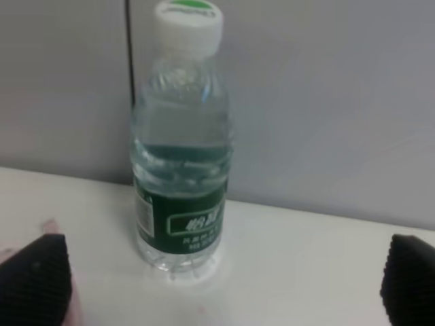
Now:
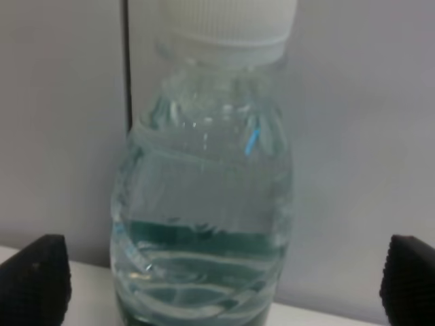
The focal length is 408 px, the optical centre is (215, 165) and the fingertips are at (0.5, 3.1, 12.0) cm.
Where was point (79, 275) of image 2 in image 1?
[101, 189]
